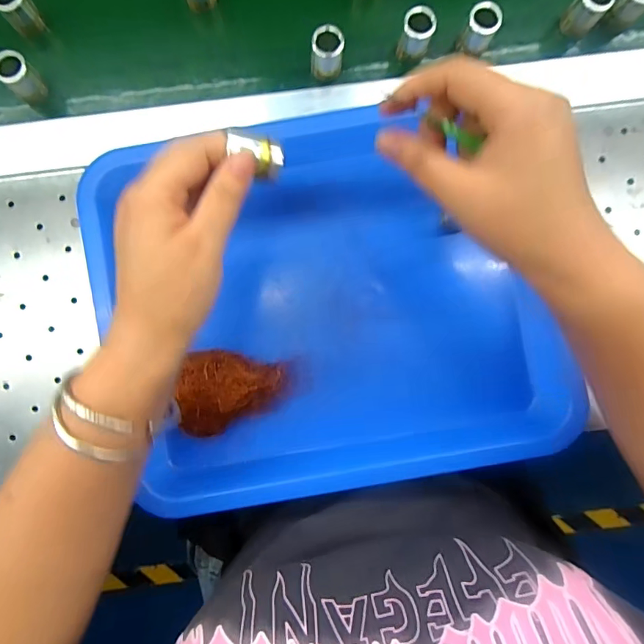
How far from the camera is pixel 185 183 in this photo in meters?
0.21

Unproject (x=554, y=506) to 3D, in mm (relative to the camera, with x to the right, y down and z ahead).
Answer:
(238, 190, 456)

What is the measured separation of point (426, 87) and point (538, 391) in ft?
0.74

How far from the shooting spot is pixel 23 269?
315 mm

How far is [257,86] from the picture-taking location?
0.33 metres

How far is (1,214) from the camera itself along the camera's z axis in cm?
31.1

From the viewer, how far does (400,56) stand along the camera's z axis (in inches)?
13.31

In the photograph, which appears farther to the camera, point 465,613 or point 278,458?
point 278,458

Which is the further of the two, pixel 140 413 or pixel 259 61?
pixel 259 61

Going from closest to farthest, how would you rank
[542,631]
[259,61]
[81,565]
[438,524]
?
[542,631], [81,565], [438,524], [259,61]

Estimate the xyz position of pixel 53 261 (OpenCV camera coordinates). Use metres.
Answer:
(-0.205, -0.046, 0.315)

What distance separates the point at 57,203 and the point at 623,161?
43.1cm

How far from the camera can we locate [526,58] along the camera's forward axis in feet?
1.16

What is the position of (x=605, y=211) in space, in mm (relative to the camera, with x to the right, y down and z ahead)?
(215, -84, 343)

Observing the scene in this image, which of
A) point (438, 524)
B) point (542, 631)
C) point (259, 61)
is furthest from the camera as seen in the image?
point (259, 61)

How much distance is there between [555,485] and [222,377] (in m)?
0.37

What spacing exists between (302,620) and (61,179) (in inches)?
13.17

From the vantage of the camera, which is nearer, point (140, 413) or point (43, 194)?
point (140, 413)

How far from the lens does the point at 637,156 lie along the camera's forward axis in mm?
345

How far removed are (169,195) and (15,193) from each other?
19.6 centimetres

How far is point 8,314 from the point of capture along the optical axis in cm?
31.0

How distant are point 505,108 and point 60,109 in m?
0.33

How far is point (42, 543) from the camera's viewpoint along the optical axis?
20.8cm
